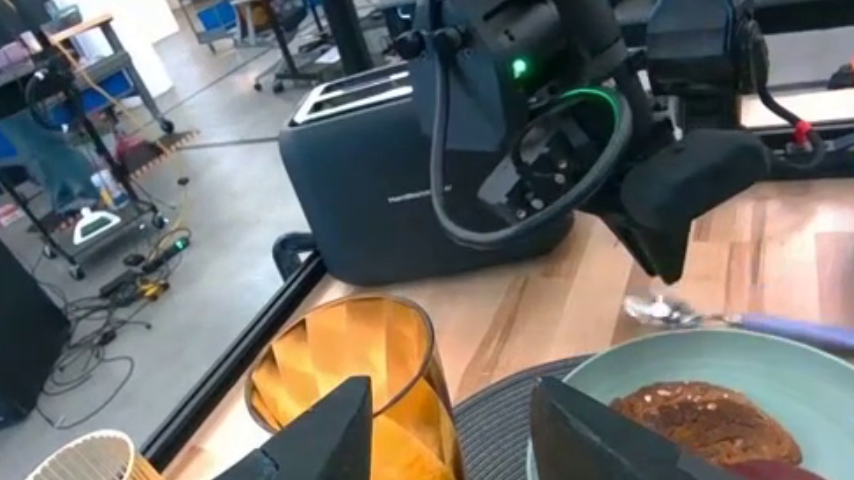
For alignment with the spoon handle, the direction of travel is right.
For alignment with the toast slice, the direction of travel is right.
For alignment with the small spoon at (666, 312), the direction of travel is right.
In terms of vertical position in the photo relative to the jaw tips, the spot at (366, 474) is further down.
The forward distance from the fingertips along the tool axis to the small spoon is 30.5 cm.
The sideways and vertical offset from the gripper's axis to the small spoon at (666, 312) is 19.1 cm right and 9.9 cm down.
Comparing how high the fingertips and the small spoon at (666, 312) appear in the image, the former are lower.
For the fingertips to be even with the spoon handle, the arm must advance 23.5 cm.
